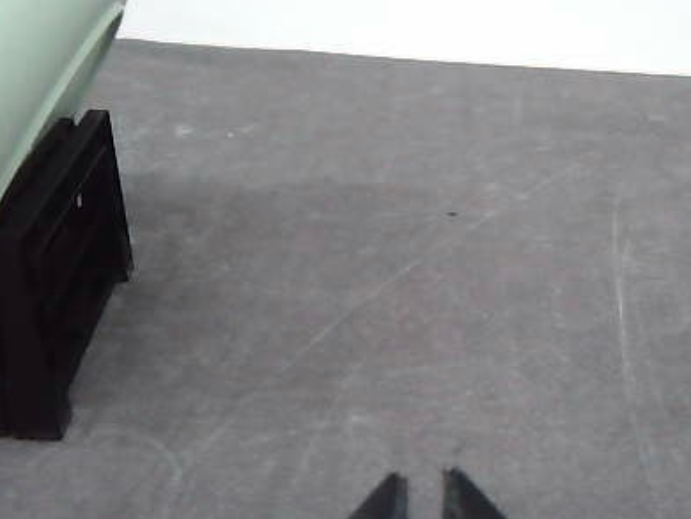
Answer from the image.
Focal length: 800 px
How much deeper does the point at (x=282, y=369) sit in the image than the point at (x=39, y=456)? Use cm. Leave out the unit.
=> 4.4
how far away is the point at (x=39, y=456) from the point at (x=539, y=241)
Use cm. Leave out the unit.
=> 26.5
Is the point at (x=201, y=52) at less than 110 cm from the camera?
=> yes
From the camera's point of view, is the point at (x=314, y=192) more than 100 cm away?
=> no
The point at (x=539, y=241): how much farther than the point at (x=43, y=293)? Use cm. Leave out the unit.
=> 14.7
distance the point at (x=43, y=293) and the point at (x=282, y=369)
Use cm. Leave out the unit.
=> 9.5
Would you say the point at (x=628, y=305) sits under 80 cm away from the camera?
=> yes
